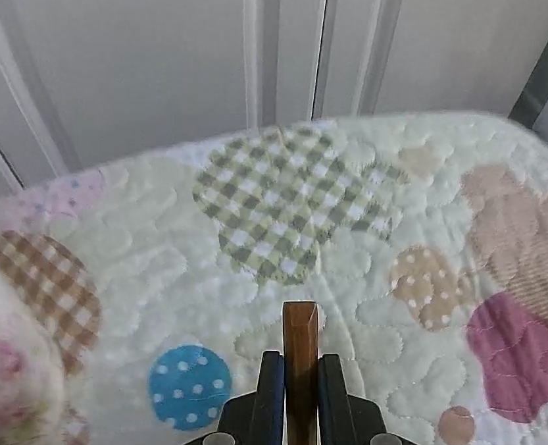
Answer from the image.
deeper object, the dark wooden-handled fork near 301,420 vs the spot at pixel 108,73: the spot at pixel 108,73
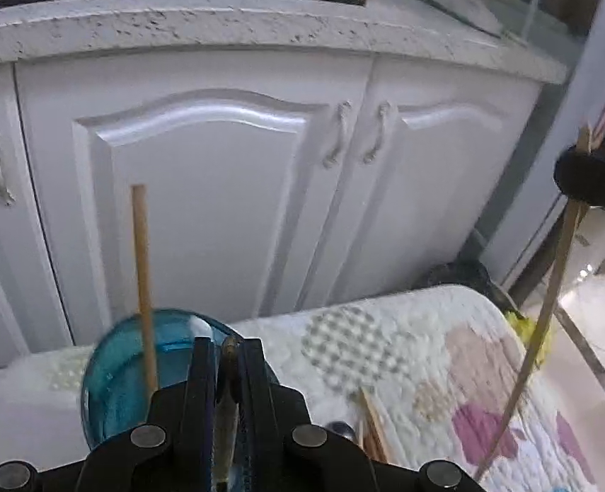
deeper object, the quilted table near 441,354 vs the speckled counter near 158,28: the quilted table
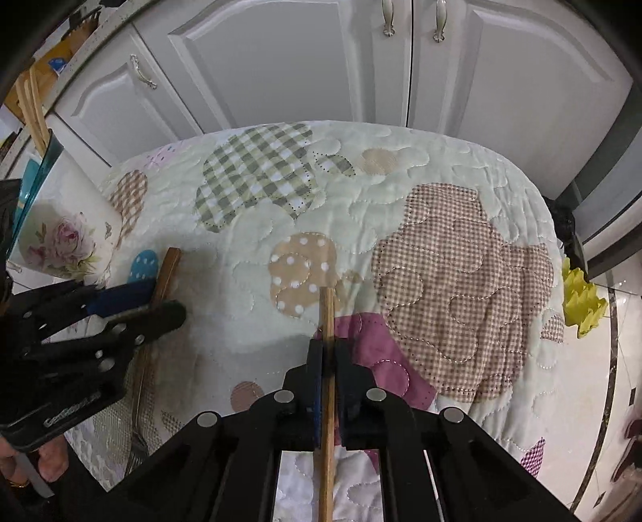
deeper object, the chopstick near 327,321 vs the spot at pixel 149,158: the spot at pixel 149,158
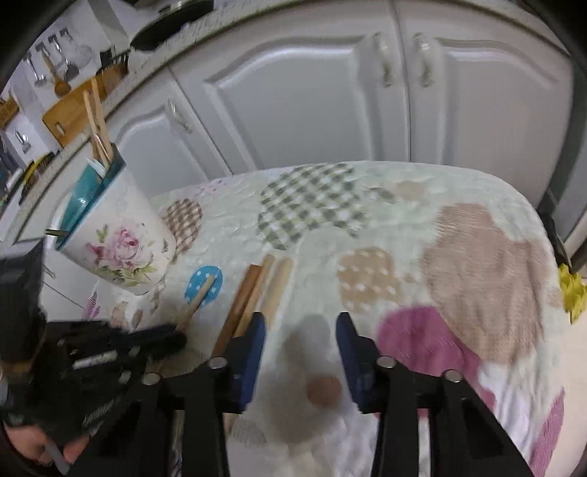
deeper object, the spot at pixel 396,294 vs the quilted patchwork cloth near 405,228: the quilted patchwork cloth near 405,228
